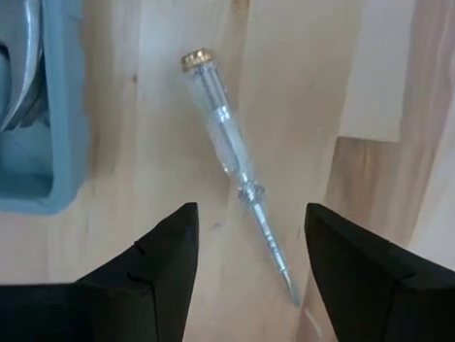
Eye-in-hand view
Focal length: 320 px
Depth aside, aligning with the hammer needs a move of 98 millimetres to the left and 65 millimetres up.
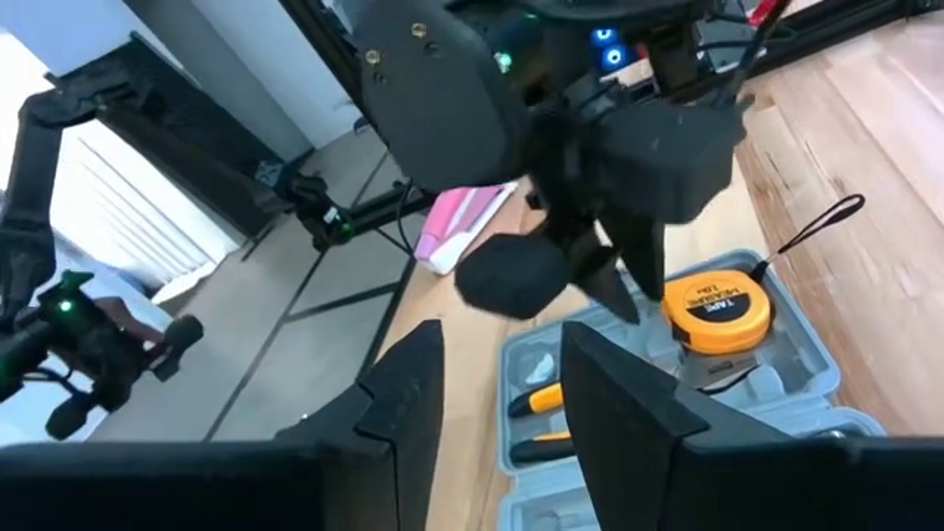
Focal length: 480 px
Depth aside, aligning with the case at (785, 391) needs a move of 161 millimetres to the right and 101 millimetres down.
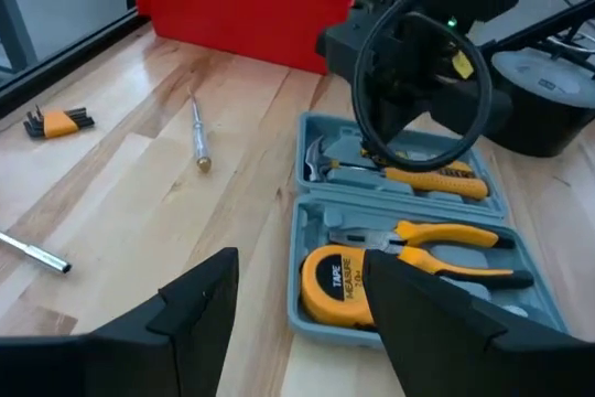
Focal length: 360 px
Depth aside, aligning with the yellow round tape measure needs a move of 28 millimetres to the right and 86 millimetres down.
